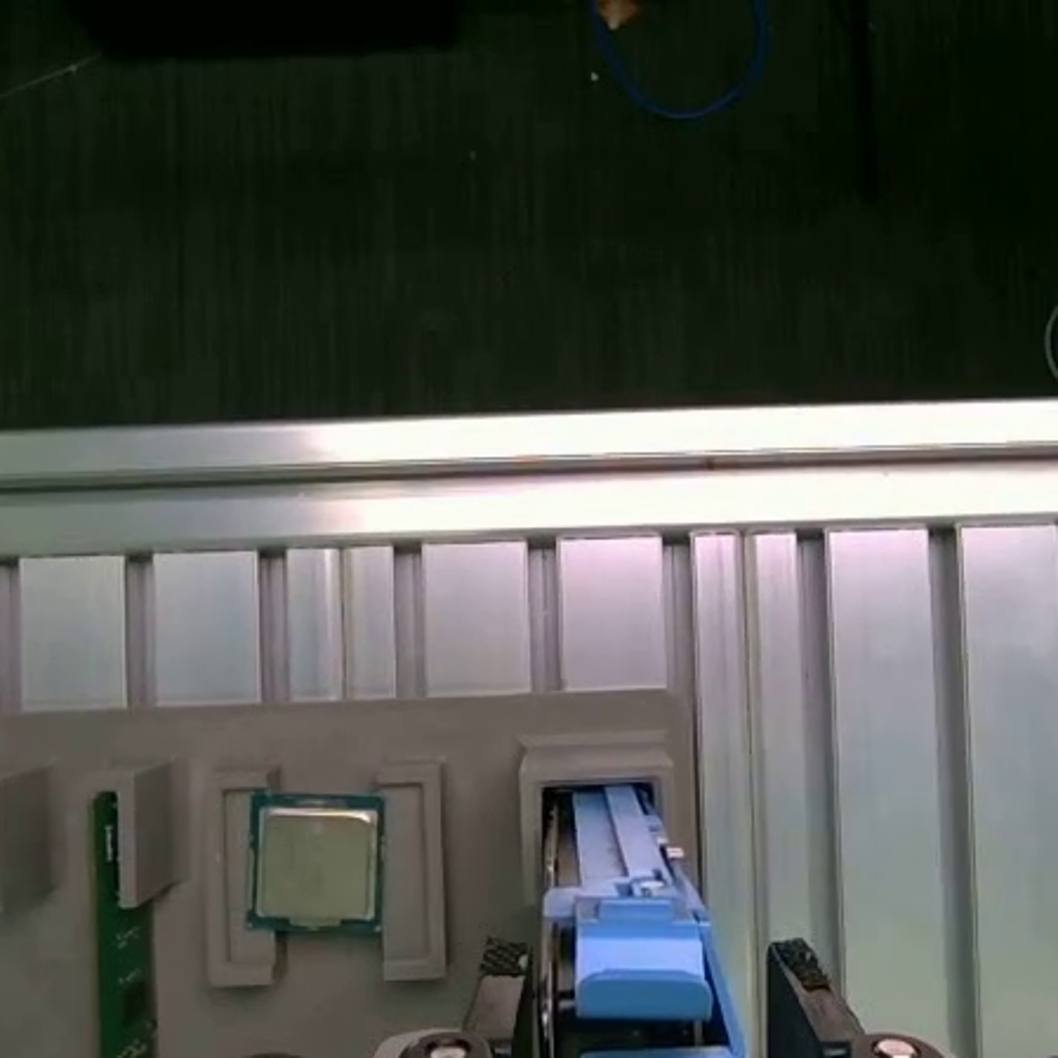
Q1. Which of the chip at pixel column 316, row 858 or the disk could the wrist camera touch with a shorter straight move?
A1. the disk

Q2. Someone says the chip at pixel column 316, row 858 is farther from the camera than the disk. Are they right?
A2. yes

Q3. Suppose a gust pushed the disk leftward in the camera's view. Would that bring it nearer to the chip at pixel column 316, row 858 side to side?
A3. yes

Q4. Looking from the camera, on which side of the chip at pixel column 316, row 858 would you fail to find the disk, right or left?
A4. left

